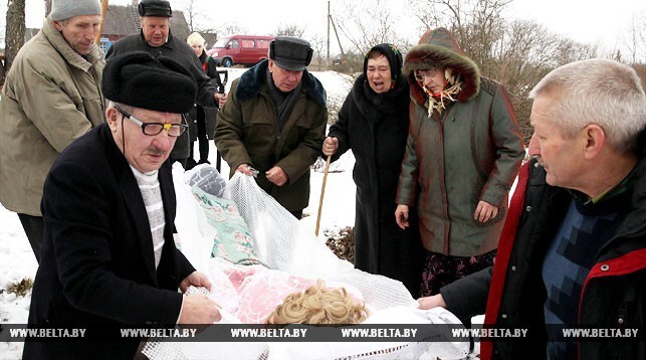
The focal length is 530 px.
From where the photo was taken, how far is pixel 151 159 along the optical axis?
171 cm

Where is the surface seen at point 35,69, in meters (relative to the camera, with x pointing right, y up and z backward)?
(-1.54, 0.59, -2.84)

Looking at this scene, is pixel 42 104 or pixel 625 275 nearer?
pixel 625 275

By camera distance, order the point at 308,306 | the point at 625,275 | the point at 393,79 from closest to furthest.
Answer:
the point at 625,275, the point at 308,306, the point at 393,79

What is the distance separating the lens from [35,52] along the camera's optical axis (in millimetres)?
2885

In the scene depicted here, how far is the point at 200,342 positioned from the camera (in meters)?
1.93

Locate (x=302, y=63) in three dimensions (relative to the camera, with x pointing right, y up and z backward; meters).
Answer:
(-0.13, 0.77, -3.53)

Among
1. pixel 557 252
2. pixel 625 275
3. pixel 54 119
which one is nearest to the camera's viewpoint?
pixel 625 275

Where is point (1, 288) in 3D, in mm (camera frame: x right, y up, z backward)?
(-2447, -822, -4039)

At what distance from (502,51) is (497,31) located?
0.34 m

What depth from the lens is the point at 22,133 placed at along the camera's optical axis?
116 inches

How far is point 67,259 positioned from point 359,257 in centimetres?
252

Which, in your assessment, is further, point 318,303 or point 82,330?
point 318,303

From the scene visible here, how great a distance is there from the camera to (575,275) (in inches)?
62.7

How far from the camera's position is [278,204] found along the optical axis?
11.5 feet

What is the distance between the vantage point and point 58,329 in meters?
1.67

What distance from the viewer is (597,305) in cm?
139

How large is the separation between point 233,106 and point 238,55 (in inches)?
962

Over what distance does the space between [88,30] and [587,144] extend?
269cm

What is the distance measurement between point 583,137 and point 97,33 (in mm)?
2984

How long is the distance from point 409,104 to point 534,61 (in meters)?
6.17

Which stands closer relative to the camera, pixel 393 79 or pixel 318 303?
pixel 318 303

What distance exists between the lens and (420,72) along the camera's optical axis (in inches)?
125
